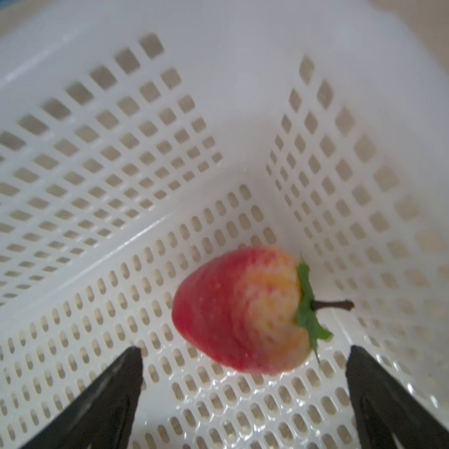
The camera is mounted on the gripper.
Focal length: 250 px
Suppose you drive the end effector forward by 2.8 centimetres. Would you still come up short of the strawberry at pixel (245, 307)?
nope
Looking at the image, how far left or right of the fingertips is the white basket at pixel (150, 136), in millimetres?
44 millimetres left
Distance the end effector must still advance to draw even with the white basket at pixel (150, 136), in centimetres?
6.5 centimetres
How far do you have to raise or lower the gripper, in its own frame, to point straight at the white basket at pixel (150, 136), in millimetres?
67 millimetres up
